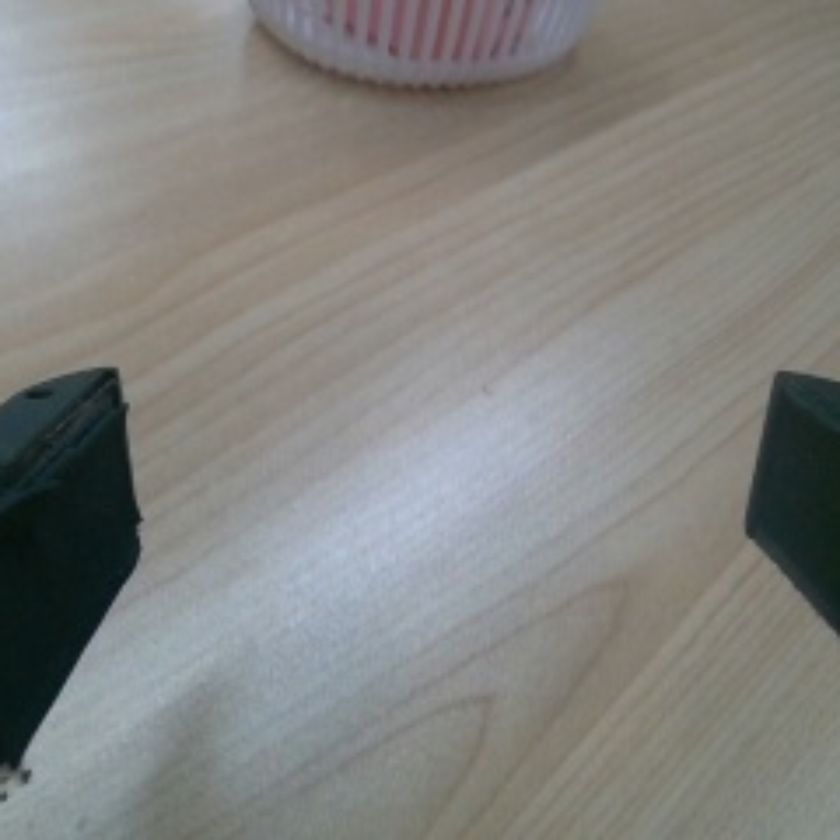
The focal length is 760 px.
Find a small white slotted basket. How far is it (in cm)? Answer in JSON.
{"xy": [397, 43], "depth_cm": 23.3}
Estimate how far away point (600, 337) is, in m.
0.198
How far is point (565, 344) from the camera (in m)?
0.194
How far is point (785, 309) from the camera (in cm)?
21.3
